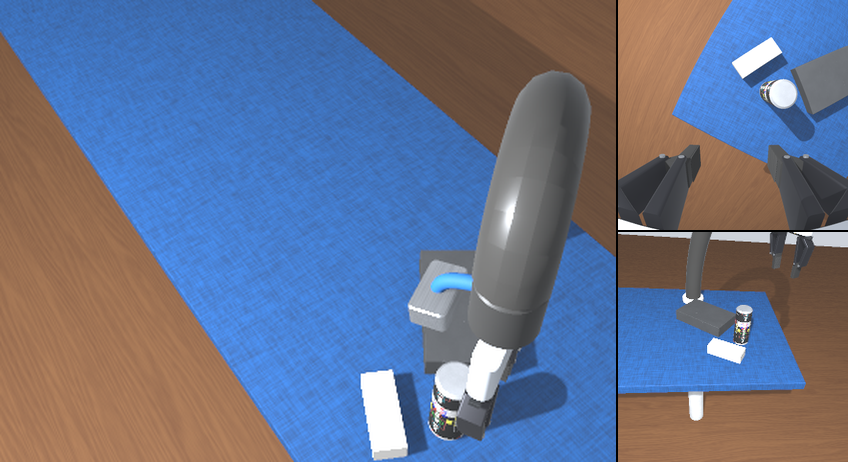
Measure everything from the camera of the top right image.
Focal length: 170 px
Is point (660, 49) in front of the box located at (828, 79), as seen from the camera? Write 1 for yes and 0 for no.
0
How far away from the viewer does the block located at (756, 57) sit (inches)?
about 14 in
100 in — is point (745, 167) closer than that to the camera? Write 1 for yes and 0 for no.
1
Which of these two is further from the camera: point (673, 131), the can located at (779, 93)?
point (673, 131)
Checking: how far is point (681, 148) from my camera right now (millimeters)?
about 1351 mm
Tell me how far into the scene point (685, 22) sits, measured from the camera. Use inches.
about 46 in
